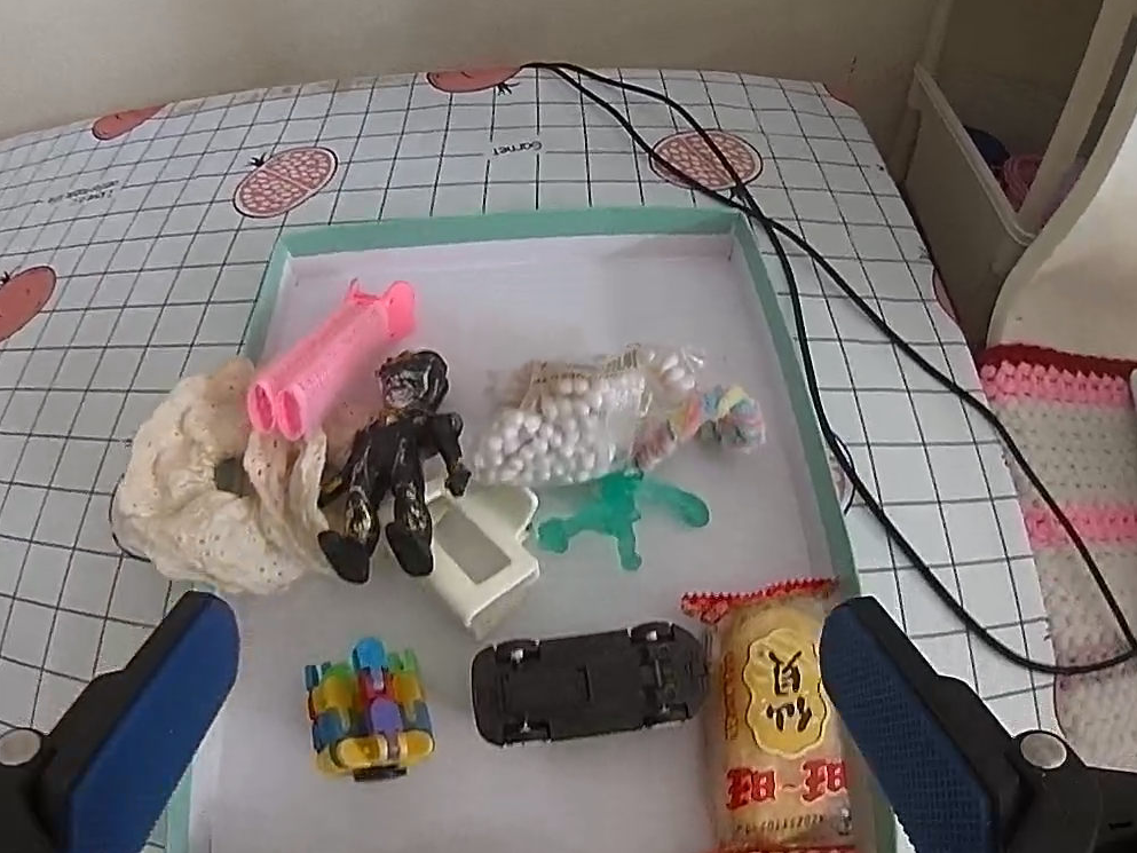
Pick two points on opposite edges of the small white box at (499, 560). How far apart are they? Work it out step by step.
Actual size ~ 3.5 cm
Opposite edges: (435, 559), (538, 561)
Size in pixels = sqrt((538 - 435)**2 + (561 - 559)**2) = 103 px
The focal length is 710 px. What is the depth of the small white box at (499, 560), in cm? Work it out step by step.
Distance from the camera = focal length * actual size / size in pixels = 710 * 3.5 / 103 = 24.1 cm
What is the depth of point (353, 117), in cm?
44.9
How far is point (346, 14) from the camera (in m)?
0.492
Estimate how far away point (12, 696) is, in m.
0.225
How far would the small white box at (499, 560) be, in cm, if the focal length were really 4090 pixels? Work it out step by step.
Distance from the camera = focal length * actual size / size in pixels = 4090 * 3.5 / 103 = 139.0 cm
